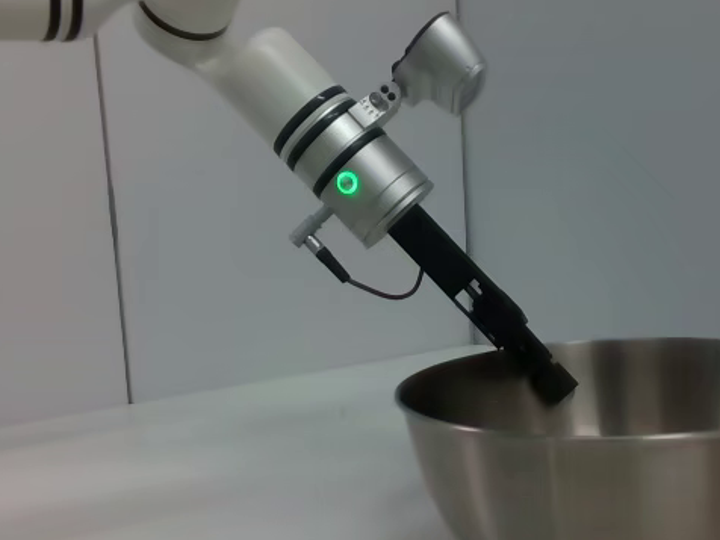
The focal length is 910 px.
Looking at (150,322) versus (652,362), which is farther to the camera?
(150,322)

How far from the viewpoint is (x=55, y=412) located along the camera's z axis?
87.0 centimetres

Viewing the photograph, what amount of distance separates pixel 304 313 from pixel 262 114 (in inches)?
17.74

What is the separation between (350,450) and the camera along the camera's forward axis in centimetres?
68.9

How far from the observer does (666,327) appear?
823mm

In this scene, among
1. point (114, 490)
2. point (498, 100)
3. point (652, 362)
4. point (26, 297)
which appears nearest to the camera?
point (652, 362)

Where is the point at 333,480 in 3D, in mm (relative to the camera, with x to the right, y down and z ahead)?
(-18, 142, 619)

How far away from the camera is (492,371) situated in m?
0.532

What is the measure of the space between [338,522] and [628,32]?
0.516 m

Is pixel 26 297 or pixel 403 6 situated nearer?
pixel 26 297

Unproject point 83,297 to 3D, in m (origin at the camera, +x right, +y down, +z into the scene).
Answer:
(-0.257, 0.026, 0.876)

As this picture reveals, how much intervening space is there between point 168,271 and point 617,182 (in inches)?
17.34

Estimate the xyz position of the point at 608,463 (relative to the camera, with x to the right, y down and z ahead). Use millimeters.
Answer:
(98, 76, 356)

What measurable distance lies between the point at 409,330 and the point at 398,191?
522mm

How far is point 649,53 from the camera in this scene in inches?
31.17

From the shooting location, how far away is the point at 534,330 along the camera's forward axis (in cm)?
99.2

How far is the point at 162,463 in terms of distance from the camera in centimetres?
69.0

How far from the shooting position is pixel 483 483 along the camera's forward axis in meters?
0.392

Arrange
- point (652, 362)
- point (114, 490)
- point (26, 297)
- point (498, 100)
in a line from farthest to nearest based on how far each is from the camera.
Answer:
point (498, 100), point (26, 297), point (114, 490), point (652, 362)

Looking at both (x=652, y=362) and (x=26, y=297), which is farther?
(x=26, y=297)

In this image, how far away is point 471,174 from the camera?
41.42 inches

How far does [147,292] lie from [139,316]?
0.080ft

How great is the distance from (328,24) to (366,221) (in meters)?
0.489
